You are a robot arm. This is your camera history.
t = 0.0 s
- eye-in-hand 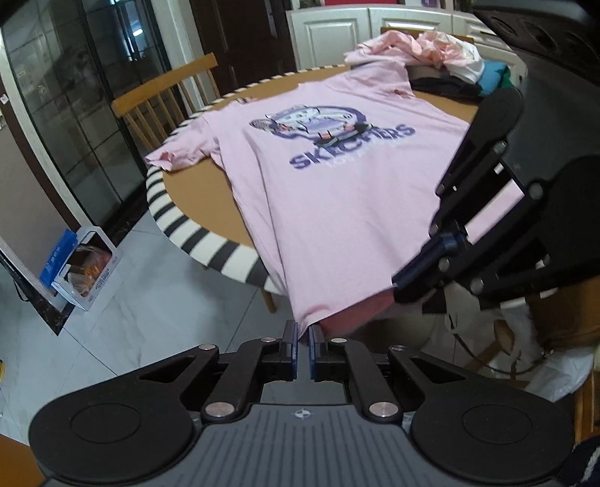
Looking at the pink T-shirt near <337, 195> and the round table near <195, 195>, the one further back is the round table.
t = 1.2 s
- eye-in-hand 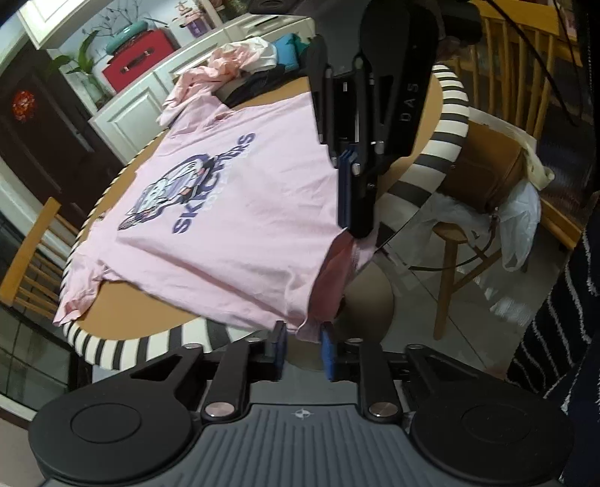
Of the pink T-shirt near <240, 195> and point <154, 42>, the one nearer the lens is the pink T-shirt near <240, 195>.
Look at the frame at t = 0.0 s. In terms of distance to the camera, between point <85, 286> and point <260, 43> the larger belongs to point <260, 43>.
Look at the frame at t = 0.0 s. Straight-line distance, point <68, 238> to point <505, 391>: 1.785 metres.
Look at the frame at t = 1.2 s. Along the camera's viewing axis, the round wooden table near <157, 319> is 0.221 metres out.
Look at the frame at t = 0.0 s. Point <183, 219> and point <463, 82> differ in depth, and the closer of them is point <183, 219>.
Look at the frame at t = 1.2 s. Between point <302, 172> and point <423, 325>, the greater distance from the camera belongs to point <423, 325>.
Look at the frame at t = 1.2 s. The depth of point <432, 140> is 0.223 metres.
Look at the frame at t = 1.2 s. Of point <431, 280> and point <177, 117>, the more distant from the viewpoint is point <431, 280>.
